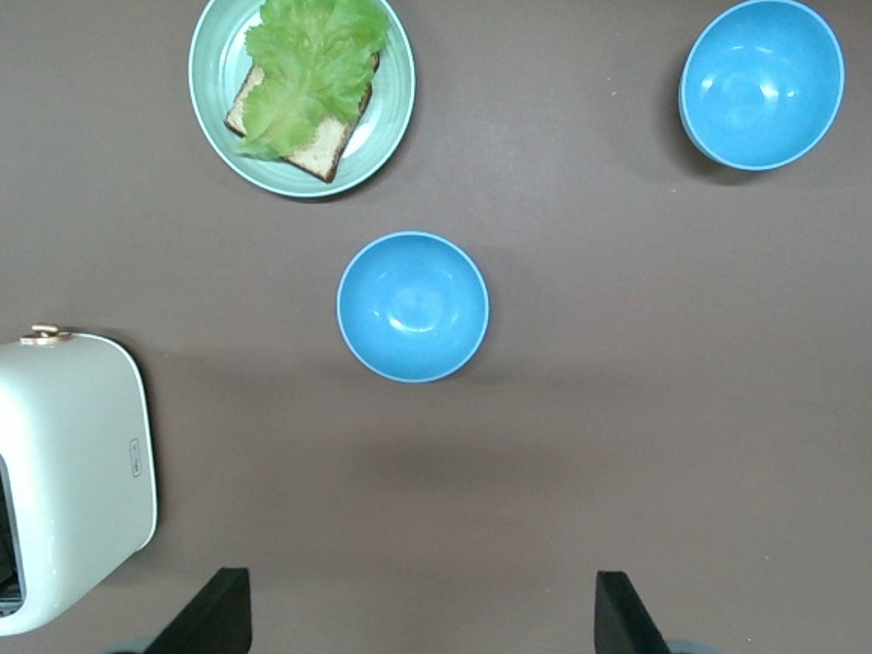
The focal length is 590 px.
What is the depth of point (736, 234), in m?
0.55
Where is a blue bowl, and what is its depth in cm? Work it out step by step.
Pixel: (762, 85)
Opposite edges: (687, 58), (838, 109)
Span in pixels = sqrt((838 - 687)**2 + (109 - 58)**2) = 159 px
True span ~ 13.5 cm
Distance = focal length * true span / span in pixels = 590 * 13.5 / 159 = 50.1 cm
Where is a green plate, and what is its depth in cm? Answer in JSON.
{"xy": [221, 62], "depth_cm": 52.2}
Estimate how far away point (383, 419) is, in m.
0.59
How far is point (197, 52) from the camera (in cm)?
51.3
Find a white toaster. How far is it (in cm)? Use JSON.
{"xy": [62, 447], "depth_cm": 46.4}
